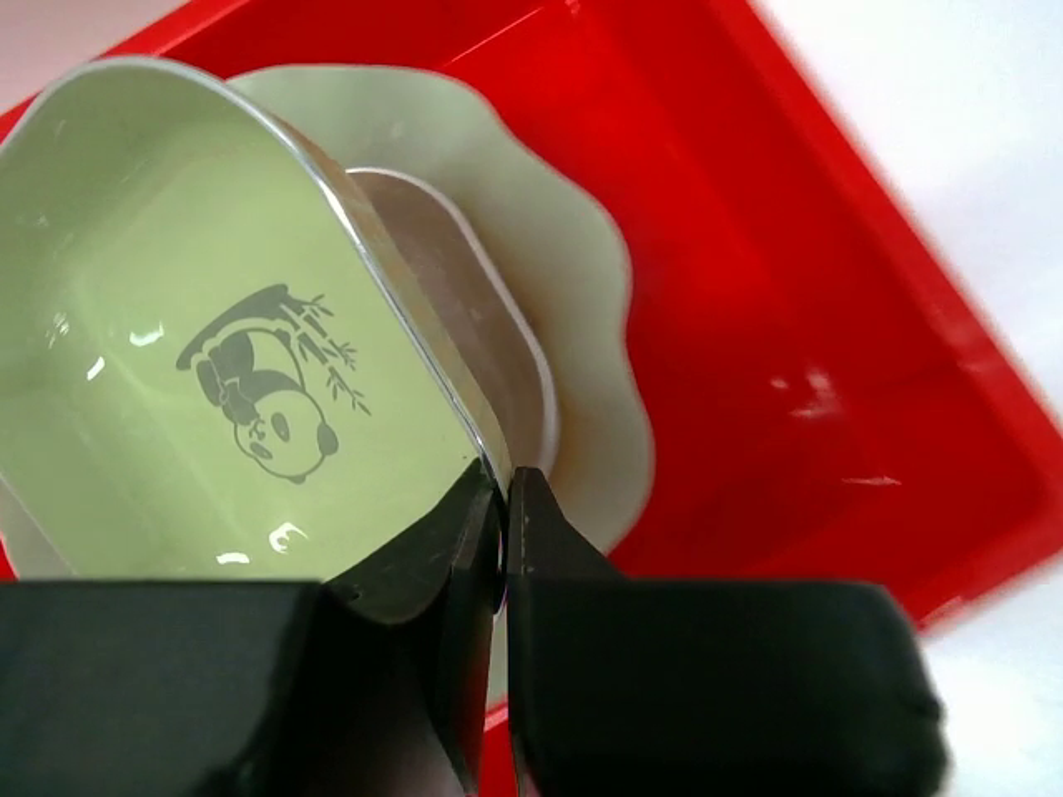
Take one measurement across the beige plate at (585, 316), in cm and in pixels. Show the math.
Actual size ≈ 15.7 cm
Edges: (355, 66), (650, 445)
Size in pixels = √((650 - 355)² + (445 - 66)²) = 480 px
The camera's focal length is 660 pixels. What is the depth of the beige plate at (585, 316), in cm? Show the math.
Depth = focal length · actual size / size in pixels = 660 · 15.7 / 480 = 21.6 cm
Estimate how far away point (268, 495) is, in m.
0.184
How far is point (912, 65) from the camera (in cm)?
26.9
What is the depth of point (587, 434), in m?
0.210
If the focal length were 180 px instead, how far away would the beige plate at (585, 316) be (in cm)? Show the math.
Depth = focal length · actual size / size in pixels = 180 · 15.7 / 480 = 5.9 cm
